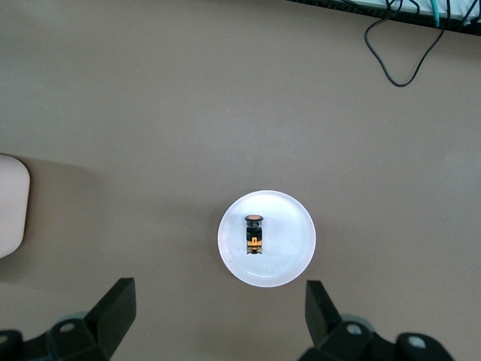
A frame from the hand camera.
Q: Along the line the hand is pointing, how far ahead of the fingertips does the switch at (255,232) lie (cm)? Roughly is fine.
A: 36 cm ahead.
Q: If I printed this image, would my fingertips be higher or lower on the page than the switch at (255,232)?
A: In the image, the fingertips appear lower than the switch at (255,232).
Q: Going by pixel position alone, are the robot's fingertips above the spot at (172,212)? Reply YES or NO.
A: NO.
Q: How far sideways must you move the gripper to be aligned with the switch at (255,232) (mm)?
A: 37 mm right to line up with the switch at (255,232).
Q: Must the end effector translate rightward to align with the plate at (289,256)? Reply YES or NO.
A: YES
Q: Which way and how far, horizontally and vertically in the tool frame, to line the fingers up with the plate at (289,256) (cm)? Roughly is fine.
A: Aligning the claw with the plate at (289,256) in the tool frame takes 11 cm right and 13 cm down.
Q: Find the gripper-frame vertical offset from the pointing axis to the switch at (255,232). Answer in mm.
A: The up/down move of the end effector in its own frame that lines it up with the switch at (255,232) is 75 mm down.
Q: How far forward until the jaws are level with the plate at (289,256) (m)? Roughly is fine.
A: About 0.39 m along the axis.
